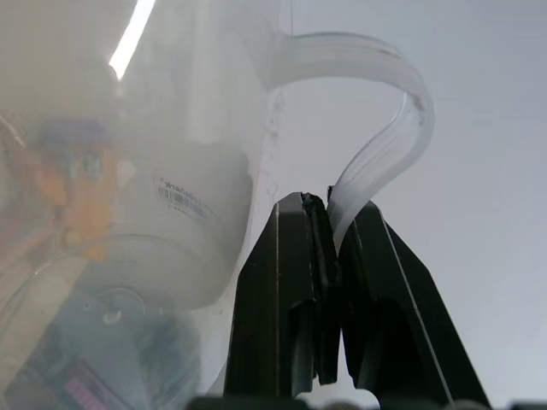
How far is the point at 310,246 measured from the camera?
0.07 metres

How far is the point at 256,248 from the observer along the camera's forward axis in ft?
0.22

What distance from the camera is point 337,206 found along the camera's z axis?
2.86 inches

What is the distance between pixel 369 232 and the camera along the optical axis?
0.220ft
